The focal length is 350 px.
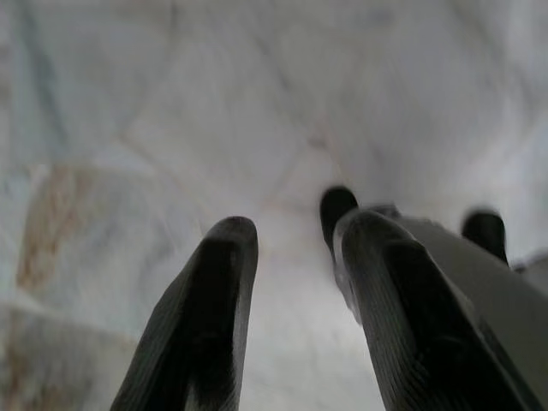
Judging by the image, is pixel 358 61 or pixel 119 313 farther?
pixel 119 313

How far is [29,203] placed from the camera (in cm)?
72.6

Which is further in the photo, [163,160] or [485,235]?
[163,160]

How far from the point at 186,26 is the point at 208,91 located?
14.3cm

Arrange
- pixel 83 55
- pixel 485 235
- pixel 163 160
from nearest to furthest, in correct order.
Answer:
pixel 485 235 → pixel 163 160 → pixel 83 55

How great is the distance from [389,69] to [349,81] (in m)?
0.074

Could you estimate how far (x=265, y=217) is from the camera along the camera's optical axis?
2.173 ft

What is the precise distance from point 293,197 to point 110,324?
459mm

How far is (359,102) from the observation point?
63.9 centimetres

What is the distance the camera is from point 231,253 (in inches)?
2.84

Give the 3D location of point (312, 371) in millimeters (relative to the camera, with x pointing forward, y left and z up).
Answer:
(664, -71, -320)

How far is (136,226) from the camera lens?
695 millimetres

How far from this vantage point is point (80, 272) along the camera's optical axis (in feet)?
2.346

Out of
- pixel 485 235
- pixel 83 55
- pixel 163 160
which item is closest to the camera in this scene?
pixel 485 235

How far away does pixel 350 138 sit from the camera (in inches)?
25.24

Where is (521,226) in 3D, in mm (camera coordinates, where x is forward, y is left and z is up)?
(615, -438, -39)

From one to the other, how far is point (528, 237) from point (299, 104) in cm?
47.7

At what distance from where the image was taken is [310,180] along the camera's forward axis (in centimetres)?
65.1

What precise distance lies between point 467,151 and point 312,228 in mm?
314

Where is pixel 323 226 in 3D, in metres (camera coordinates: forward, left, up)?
(0.646, -0.088, -0.041)

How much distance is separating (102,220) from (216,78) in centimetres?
36.6

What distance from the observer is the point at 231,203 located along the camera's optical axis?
2.195ft

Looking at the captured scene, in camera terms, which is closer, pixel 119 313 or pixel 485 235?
pixel 485 235
